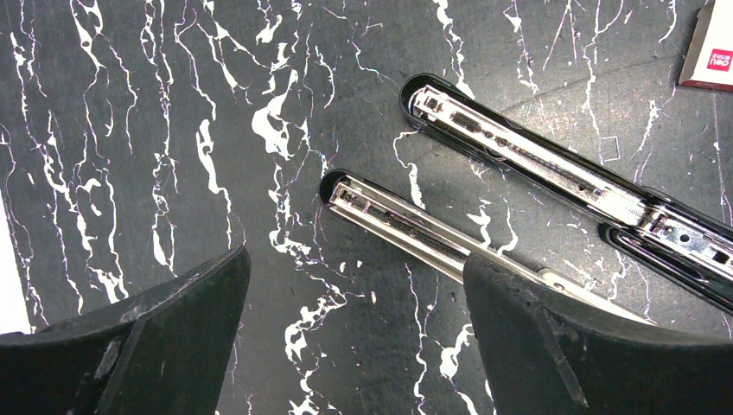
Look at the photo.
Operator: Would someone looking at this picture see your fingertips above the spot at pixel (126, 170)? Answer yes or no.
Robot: No
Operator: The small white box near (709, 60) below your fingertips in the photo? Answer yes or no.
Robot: No
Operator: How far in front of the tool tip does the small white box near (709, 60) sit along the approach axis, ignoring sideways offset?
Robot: About 9.3 cm
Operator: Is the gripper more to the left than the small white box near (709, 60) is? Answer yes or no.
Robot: Yes
